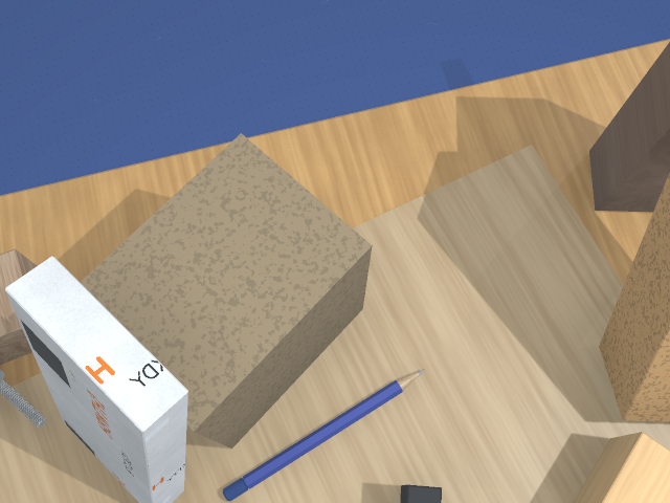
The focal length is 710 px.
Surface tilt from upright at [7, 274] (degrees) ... 90
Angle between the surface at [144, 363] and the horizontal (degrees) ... 16
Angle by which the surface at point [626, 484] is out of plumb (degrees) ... 90
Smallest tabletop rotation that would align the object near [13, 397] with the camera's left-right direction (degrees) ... 38
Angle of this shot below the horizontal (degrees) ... 71
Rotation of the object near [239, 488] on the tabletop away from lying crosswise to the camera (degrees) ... 32
